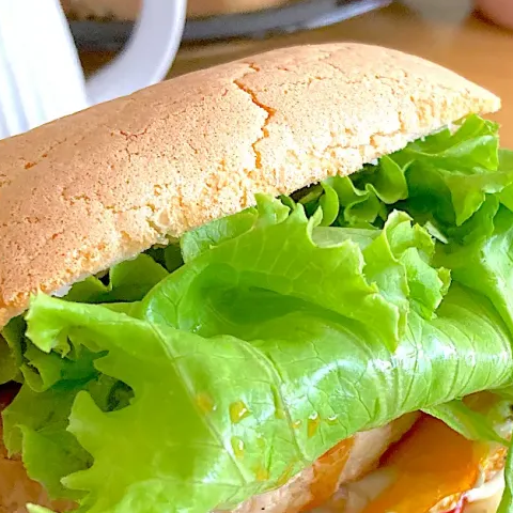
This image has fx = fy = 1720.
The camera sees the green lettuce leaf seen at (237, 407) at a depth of 27.5 centimeters.
